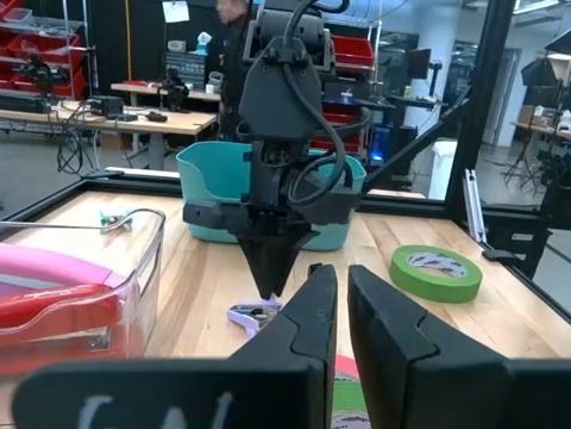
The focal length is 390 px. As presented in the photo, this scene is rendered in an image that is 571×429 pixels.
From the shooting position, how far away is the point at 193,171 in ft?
1.772

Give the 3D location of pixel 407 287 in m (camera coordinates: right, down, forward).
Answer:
(0.159, 0.095, 0.490)

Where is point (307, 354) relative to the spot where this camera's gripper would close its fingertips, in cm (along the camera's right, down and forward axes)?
(-1.3, 0.2, -4.9)

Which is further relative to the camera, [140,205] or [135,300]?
[140,205]

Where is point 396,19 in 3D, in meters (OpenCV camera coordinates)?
(1.167, -2.038, 3.967)

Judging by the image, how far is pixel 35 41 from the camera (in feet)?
13.094

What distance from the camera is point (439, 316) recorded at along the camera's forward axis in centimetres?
43.8

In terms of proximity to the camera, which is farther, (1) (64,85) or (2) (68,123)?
(1) (64,85)

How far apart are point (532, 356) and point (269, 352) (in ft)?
1.410

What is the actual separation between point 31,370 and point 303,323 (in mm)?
336

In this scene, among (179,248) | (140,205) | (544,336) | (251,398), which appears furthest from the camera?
(140,205)

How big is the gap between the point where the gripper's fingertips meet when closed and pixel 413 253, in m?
0.466

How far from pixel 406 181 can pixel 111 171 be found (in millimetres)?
633

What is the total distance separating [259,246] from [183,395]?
0.331m

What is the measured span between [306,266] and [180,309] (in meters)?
0.181

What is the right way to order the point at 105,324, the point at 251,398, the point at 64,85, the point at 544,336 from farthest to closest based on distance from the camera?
the point at 64,85 > the point at 544,336 > the point at 105,324 > the point at 251,398

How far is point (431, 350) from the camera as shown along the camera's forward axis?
0.059m

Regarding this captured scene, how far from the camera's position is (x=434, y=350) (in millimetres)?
59

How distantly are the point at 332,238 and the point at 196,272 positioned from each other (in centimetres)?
20.2

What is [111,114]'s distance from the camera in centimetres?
211.8

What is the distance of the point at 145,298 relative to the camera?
39.8 cm

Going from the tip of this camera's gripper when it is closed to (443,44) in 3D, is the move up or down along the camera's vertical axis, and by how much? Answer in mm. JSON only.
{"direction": "up", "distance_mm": 1805}

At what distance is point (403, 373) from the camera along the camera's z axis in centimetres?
6.2

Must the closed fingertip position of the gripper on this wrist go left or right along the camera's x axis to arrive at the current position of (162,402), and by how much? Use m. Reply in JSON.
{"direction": "left", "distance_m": 0.028}

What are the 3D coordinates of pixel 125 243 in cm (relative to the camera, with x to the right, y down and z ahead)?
(-22.7, 4.2, 56.2)

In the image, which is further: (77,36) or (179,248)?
(77,36)

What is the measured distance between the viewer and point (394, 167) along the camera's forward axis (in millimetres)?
791
